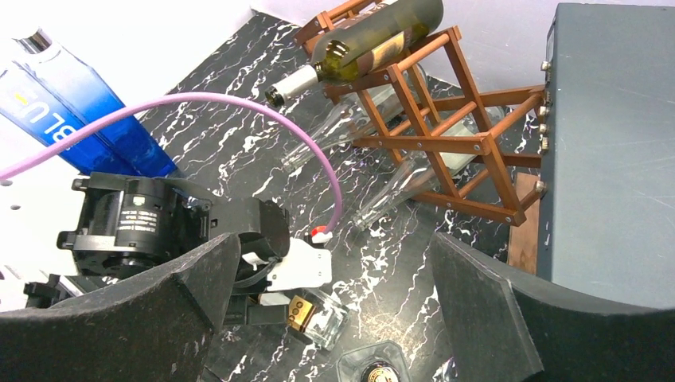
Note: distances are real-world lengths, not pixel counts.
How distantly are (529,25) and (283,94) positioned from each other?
442 millimetres

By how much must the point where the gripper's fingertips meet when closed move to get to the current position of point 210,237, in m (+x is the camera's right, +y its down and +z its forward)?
(-0.109, 0.018, 0.150)

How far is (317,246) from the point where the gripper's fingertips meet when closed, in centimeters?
26.2

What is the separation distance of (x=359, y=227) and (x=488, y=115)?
0.839ft

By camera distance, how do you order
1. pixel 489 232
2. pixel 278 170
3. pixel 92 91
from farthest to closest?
pixel 278 170 → pixel 489 232 → pixel 92 91

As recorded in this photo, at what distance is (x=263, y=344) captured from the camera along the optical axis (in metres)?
0.52

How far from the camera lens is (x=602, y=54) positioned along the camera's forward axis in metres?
0.34

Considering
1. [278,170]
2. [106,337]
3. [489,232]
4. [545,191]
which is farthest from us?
[278,170]

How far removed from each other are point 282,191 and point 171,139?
279 mm

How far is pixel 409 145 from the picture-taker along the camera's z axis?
0.51m

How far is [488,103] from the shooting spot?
0.50 m

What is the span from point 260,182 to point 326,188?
0.13 meters

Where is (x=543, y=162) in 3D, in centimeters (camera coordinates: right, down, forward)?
(19.5, -3.0, 32.5)

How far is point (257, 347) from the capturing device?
0.52 m

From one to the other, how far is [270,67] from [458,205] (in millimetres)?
550

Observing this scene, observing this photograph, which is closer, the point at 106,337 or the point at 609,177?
the point at 106,337

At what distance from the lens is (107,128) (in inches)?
21.28

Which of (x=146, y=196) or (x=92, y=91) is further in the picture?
(x=92, y=91)

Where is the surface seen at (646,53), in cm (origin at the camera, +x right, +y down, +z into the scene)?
(30.2, -13.8, 33.5)

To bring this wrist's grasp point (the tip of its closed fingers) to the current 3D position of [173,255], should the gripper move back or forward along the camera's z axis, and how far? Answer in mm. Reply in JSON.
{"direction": "forward", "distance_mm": 137}

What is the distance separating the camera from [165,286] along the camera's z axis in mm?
87

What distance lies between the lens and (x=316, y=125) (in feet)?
2.34

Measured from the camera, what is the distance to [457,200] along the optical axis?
0.50 meters

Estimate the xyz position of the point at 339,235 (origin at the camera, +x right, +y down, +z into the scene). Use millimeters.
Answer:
(2, 71, 594)

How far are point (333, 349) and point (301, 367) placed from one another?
0.05 meters

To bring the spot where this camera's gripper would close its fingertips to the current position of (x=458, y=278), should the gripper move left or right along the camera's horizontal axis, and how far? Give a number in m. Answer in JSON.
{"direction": "right", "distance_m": 0.042}

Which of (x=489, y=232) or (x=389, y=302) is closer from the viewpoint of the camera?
(x=389, y=302)
